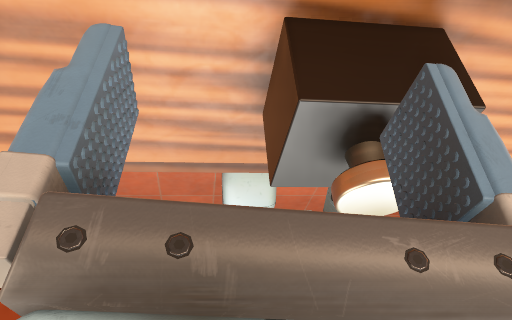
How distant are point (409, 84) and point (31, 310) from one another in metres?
0.266

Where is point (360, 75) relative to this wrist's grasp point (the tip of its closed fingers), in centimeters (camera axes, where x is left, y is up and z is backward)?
(-7.0, 3.6, -13.5)

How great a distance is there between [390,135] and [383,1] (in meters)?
0.194

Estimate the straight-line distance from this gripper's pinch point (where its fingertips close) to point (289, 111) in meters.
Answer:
0.141

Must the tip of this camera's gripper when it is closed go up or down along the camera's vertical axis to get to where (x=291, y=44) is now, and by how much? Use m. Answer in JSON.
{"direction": "up", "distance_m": 0.061}

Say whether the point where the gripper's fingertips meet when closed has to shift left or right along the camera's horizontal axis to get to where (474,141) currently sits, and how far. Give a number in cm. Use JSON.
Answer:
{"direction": "right", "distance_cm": 5.3}

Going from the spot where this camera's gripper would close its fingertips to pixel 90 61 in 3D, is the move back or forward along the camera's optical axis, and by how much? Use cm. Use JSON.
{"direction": "back", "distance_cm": 3.2}

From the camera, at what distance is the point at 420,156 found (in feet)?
0.383

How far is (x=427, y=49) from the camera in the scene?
29.1 cm

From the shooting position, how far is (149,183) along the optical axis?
7.108ft

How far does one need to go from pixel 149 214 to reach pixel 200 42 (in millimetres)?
266

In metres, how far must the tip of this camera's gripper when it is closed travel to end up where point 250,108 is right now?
0.255

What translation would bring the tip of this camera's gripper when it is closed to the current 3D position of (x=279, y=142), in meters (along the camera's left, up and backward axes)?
(-0.014, -0.010, -0.172)

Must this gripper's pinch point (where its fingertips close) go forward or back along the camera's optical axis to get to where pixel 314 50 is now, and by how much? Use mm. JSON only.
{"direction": "forward", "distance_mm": 143}

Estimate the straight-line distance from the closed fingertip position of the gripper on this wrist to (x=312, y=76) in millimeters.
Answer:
136

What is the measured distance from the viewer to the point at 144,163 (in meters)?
0.454

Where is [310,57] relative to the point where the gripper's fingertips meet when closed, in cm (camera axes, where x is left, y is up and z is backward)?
(-3.5, 5.0, -13.8)

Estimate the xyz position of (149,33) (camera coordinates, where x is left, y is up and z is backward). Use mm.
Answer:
(86, 102, -296)

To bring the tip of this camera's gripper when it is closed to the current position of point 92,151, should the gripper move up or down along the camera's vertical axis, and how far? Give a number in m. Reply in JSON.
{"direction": "down", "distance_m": 0.023}

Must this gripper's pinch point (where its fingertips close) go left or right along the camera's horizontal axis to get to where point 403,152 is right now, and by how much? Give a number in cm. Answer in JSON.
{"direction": "right", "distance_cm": 4.6}
